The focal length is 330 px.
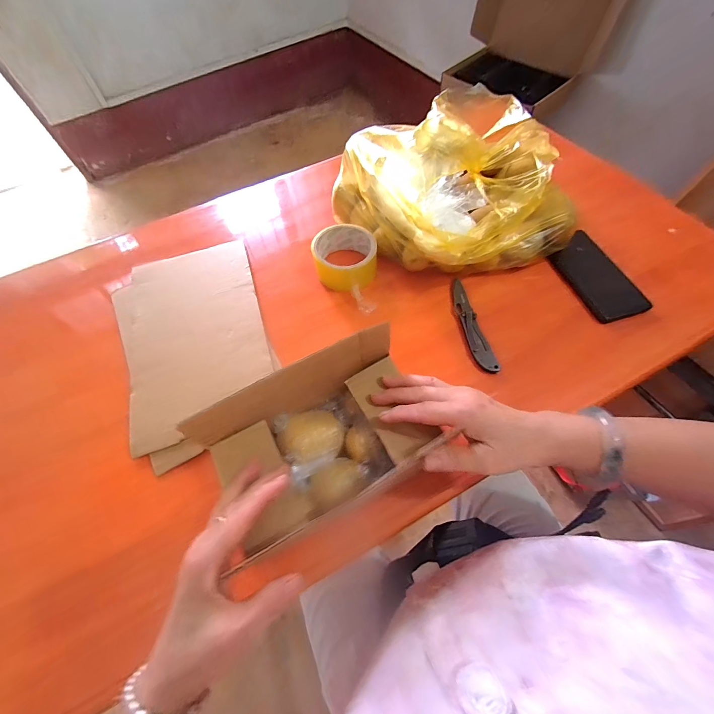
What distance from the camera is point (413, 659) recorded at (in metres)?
0.22

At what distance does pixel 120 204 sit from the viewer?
5.558 feet

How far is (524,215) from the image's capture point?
0.44 m

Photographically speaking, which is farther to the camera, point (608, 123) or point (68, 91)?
point (68, 91)

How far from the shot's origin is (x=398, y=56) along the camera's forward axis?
5.980ft

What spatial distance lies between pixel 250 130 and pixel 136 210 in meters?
1.01

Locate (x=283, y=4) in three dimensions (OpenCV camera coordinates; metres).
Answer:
(-0.397, -1.910, 1.767)

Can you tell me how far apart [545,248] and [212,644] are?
573 millimetres

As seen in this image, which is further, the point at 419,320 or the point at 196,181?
the point at 196,181

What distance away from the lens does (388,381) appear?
0.33 metres

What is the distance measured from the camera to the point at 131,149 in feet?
5.96

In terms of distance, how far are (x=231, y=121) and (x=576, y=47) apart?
1884 mm

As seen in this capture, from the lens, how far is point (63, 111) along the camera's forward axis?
1.57 m

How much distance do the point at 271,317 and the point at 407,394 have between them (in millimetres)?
256

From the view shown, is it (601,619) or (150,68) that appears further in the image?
(150,68)

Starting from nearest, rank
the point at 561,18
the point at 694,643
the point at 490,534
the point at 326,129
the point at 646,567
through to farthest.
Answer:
1. the point at 694,643
2. the point at 646,567
3. the point at 490,534
4. the point at 561,18
5. the point at 326,129

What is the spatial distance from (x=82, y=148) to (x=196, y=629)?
7.714 feet

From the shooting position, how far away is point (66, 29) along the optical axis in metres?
1.43

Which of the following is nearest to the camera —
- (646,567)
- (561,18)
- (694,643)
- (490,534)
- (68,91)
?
(694,643)

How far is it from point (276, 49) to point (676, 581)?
2.67 m

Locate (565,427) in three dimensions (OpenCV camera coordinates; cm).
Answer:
(17.6, 5.9, 27.5)

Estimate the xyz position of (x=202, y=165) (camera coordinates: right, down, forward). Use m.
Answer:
(-0.846, -1.046, 1.780)

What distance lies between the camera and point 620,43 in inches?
39.43
